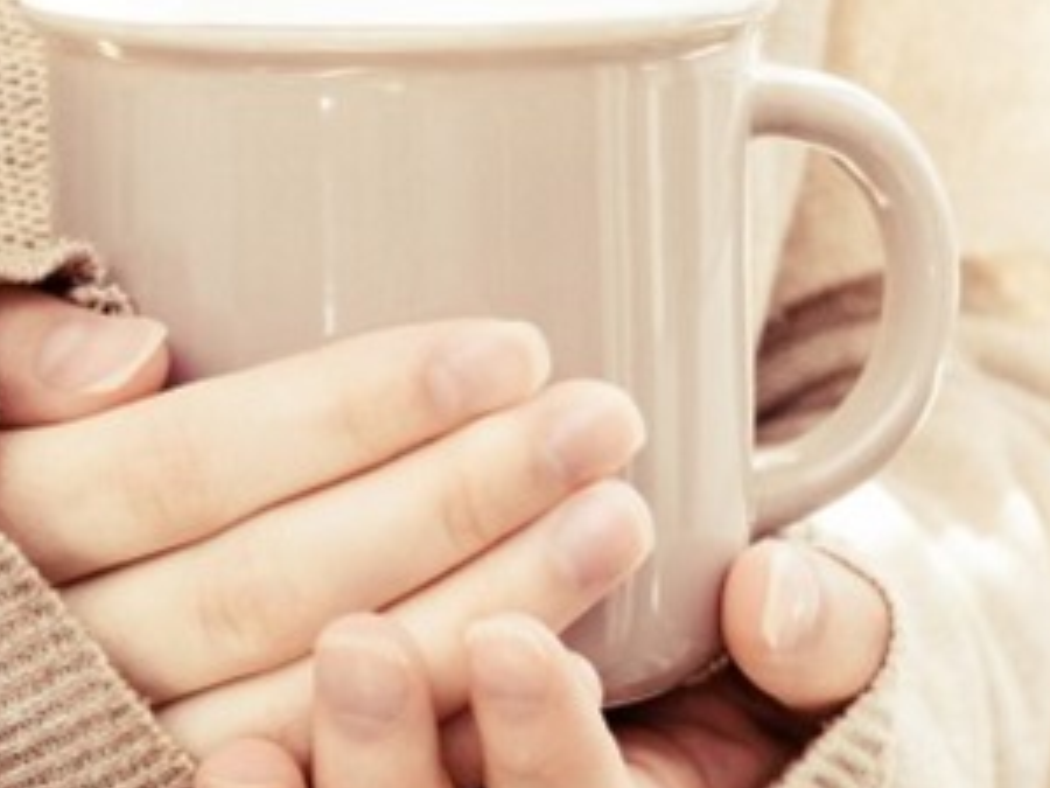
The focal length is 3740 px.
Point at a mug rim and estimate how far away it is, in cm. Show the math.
Position in the image: (404, 22)
Edges: (19, 1), (768, 1)
Apparent span = 768 - 19 = 749 px
Actual span: about 8.5 cm
Distance from the camera = focal length * actual span / apparent span = 3740 * 8.5 / 749 = 42.4 cm
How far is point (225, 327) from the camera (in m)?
0.434
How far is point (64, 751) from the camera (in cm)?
45.4
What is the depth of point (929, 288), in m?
0.470
